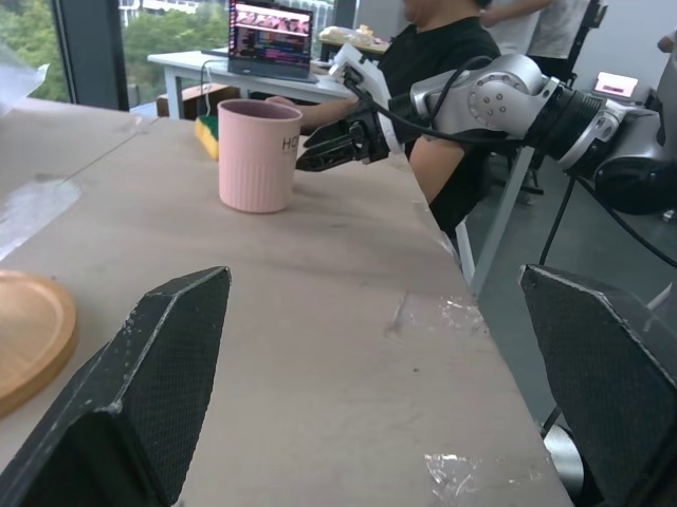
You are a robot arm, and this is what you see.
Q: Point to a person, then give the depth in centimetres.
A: <434, 63>, 87.1 cm
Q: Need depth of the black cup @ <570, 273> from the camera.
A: Can't see any black cup
